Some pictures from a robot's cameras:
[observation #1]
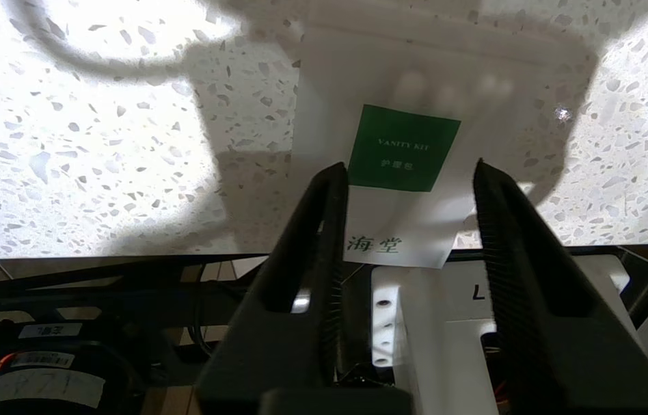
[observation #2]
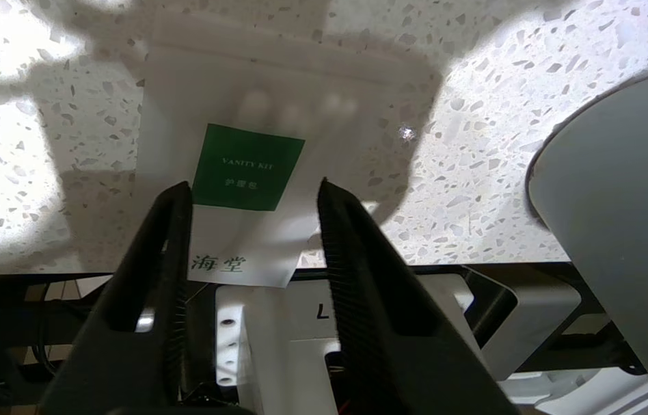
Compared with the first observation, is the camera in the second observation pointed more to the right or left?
right

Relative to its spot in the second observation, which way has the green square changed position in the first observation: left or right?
right

